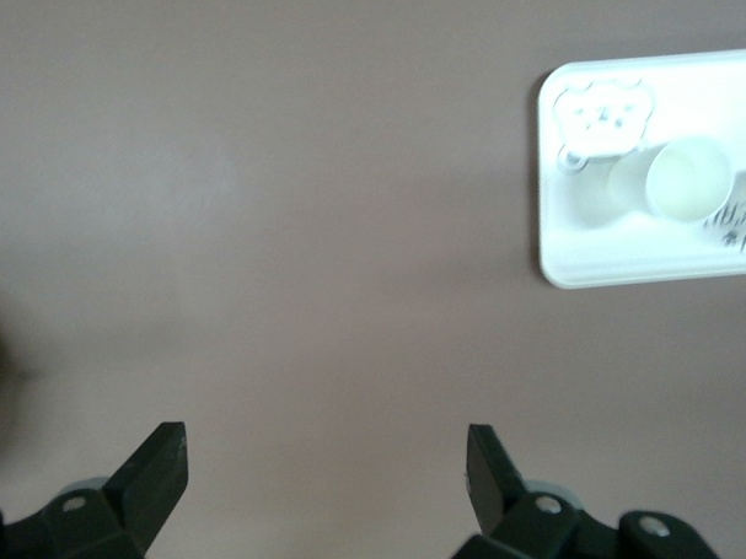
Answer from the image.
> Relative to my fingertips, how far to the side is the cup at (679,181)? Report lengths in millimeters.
right: 312
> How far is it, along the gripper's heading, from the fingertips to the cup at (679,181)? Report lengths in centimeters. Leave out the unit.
29.0
